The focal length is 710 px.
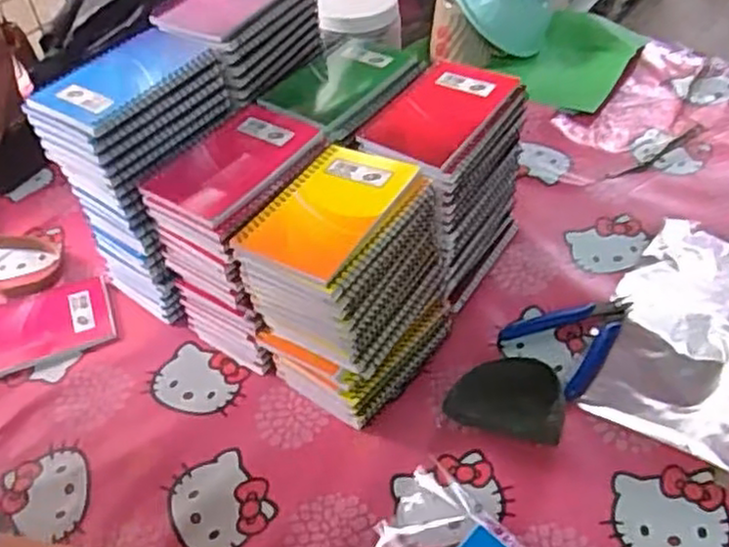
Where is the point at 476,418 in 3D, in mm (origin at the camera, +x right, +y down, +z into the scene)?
(88, 114, 562)

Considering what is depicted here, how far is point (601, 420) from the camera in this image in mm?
570

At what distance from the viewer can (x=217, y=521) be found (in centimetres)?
53.6

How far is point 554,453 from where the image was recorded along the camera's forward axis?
0.56m

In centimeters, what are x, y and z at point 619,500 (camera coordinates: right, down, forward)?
(18.7, 16.7, 52.5)

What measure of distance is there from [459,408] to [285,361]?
14.6cm

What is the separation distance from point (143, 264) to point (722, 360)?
501 millimetres

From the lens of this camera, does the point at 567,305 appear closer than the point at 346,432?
No

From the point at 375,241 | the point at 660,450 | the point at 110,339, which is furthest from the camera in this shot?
the point at 110,339

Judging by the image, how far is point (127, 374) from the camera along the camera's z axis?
2.101 feet

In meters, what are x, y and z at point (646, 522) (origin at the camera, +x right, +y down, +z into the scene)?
(0.202, 0.178, 0.510)

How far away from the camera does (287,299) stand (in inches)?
19.96

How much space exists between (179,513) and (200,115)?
0.32m

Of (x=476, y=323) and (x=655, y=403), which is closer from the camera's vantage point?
(x=655, y=403)

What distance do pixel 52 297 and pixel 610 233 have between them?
55.6 centimetres

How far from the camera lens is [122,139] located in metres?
0.55

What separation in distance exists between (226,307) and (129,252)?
11.0cm

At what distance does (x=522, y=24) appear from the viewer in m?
0.93

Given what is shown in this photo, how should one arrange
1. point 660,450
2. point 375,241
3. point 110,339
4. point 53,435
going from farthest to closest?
point 110,339, point 53,435, point 660,450, point 375,241

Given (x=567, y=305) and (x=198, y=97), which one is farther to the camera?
(x=567, y=305)

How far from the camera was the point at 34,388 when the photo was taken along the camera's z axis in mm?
641

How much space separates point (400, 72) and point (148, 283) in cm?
29.9

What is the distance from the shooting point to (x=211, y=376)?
2.064 ft
